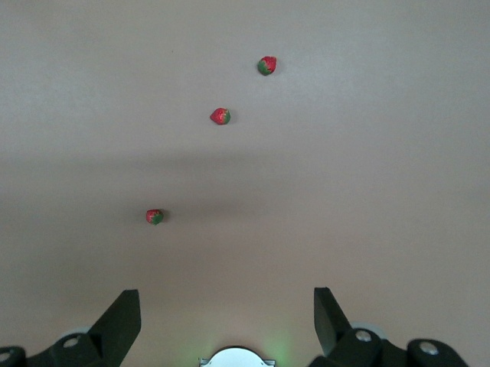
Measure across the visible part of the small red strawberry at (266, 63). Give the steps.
Actual size ~ 3.3 cm
Edges: (266, 56), (266, 75)
Size in pixels = 75 - 56 = 19 px
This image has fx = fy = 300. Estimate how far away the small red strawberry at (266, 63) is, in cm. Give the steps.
Distance = focal length * actual size / size in pixels = 300 * 3.3 / 19 = 52.1 cm
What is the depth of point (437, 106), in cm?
55.6
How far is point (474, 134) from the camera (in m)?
0.564
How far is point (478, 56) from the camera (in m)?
0.530
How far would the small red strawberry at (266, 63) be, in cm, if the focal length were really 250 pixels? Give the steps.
Distance = focal length * actual size / size in pixels = 250 * 3.3 / 19 = 43.4 cm
